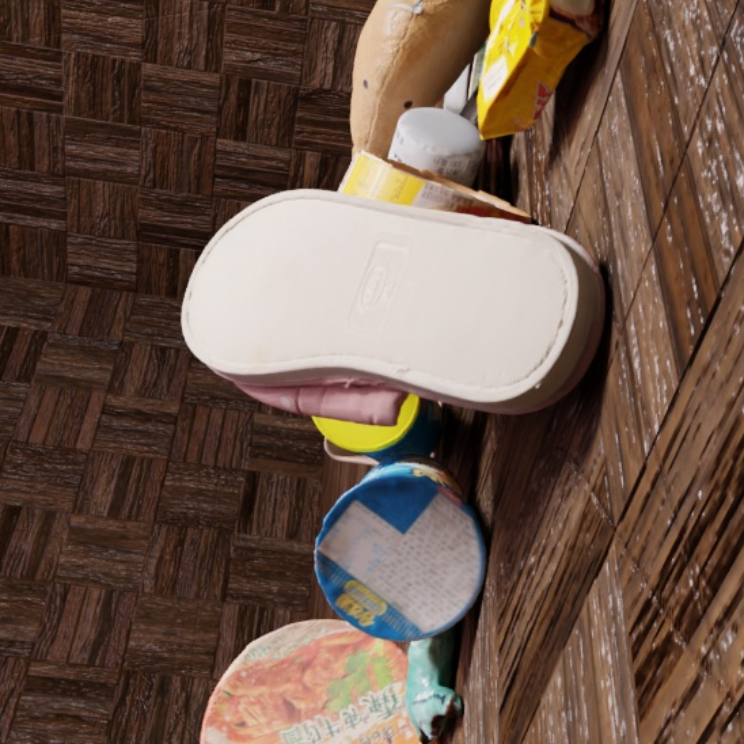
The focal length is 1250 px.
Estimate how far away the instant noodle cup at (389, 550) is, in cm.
75.9
